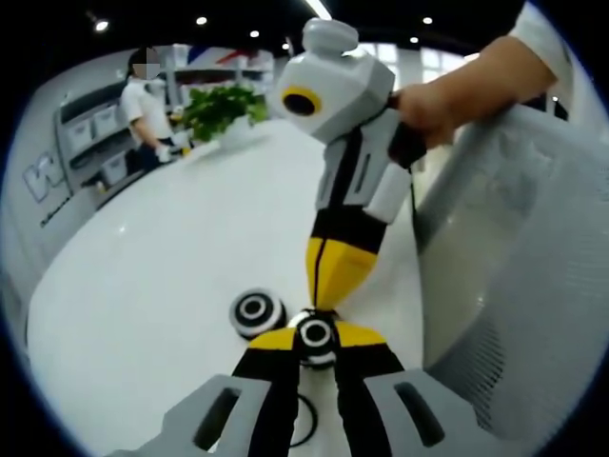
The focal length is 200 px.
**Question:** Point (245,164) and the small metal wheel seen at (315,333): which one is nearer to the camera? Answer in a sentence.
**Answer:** In this photo, of point (245,164) and the small metal wheel seen at (315,333), the one closer to the camera is the small metal wheel seen at (315,333).

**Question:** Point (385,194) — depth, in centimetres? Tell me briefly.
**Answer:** From the lens, point (385,194) is about 10.0 cm away.

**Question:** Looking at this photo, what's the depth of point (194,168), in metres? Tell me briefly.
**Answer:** In camera coordinates, point (194,168) has a depth of 0.605 m.

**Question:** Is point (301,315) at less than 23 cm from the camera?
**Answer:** Yes

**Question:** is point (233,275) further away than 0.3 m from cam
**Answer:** No

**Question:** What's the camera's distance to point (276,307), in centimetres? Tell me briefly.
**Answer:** The distance between the lens and point (276,307) is 14.4 cm.

